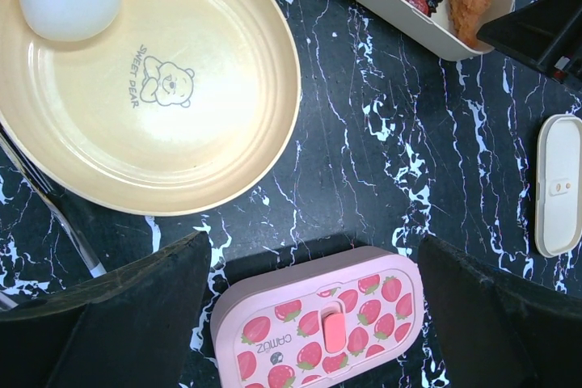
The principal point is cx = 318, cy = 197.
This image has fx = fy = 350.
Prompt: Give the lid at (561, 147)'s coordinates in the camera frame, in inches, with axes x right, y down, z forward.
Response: (12.5, -2.6, 17.8)

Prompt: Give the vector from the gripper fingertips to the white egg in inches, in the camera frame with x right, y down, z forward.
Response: (-6.2, -5.1, 2.8)

